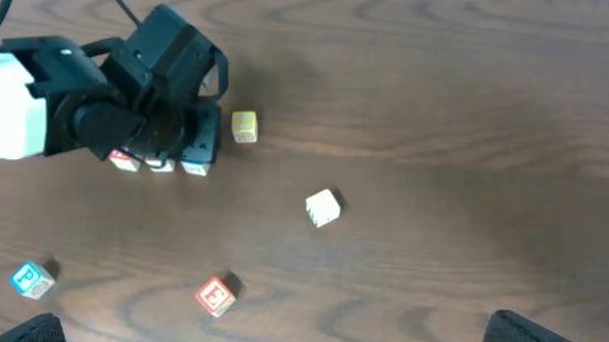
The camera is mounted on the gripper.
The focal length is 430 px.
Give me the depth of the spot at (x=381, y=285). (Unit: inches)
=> 19.6 inches
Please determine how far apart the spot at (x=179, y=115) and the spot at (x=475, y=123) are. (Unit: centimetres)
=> 39.3 centimetres
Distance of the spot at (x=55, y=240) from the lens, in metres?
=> 0.522 metres
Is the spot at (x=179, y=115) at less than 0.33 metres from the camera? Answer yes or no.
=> no
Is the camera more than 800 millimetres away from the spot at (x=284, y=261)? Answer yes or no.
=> no
